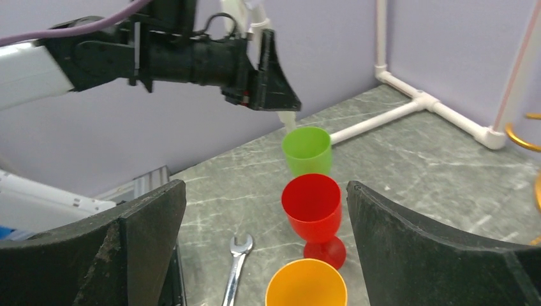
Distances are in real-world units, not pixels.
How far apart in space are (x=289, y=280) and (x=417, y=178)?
0.378 m

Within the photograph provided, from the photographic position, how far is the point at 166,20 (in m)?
0.267

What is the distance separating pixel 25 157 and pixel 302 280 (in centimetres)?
69.3

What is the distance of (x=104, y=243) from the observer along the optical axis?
80 millimetres

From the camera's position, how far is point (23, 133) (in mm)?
603

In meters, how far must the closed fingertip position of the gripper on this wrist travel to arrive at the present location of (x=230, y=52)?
0.213

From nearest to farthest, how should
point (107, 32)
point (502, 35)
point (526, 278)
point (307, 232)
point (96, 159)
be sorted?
point (526, 278)
point (107, 32)
point (307, 232)
point (502, 35)
point (96, 159)

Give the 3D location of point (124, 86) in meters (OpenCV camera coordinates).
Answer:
(-0.341, -0.148, 0.621)

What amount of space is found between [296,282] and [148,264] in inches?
10.24

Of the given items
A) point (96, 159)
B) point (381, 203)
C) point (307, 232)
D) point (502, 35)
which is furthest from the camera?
point (96, 159)

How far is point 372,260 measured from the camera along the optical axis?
0.358 ft

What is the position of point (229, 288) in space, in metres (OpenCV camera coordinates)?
(-0.079, 0.236, 0.476)

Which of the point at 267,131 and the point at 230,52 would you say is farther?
the point at 267,131

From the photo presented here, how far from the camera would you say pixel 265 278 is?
480mm

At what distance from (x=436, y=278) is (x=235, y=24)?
0.348 metres

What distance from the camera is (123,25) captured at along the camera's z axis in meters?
0.263

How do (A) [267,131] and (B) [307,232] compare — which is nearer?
(B) [307,232]

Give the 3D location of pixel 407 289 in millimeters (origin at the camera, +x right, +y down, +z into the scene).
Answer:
(39, 40, 80)

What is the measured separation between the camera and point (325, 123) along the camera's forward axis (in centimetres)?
76.0

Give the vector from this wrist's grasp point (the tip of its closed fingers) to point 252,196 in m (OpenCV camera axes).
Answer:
(-0.045, 0.081, 0.476)

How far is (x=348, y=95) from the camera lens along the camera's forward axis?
86.2 cm

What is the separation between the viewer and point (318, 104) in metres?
0.838

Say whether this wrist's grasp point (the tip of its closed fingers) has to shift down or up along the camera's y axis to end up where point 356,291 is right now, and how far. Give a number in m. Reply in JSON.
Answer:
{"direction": "down", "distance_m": 0.201}

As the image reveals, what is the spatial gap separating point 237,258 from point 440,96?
0.620 metres

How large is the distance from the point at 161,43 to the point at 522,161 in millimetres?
666

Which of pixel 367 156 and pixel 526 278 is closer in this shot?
pixel 526 278

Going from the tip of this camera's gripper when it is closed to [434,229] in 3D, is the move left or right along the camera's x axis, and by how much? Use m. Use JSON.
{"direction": "right", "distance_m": 0.053}
